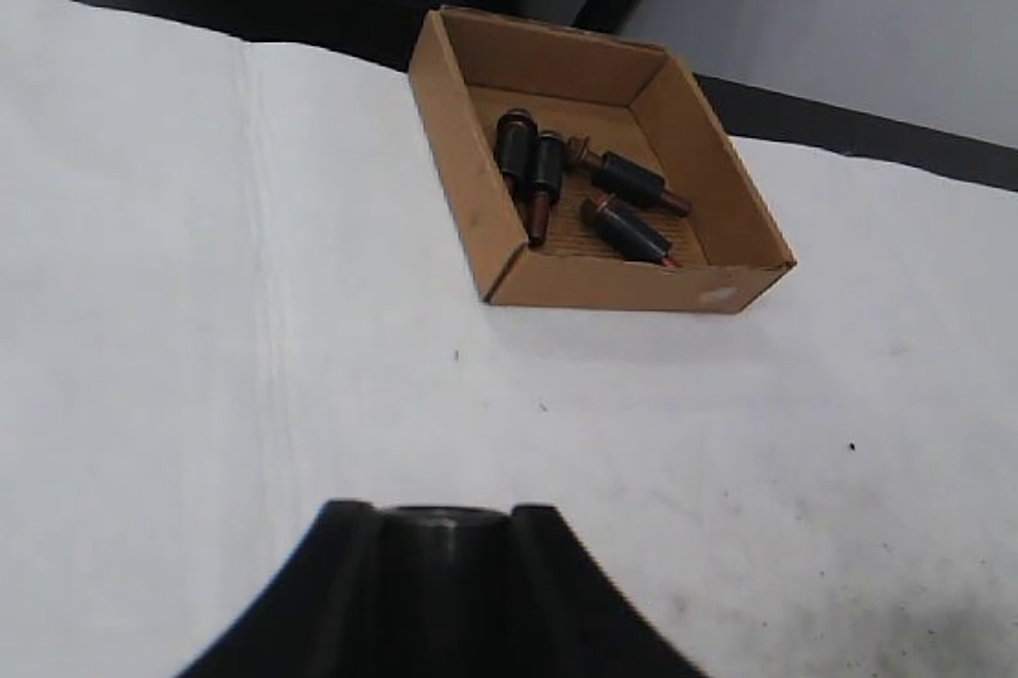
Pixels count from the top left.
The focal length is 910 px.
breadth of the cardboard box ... 16.4 centimeters
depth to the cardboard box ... 40.2 centimeters
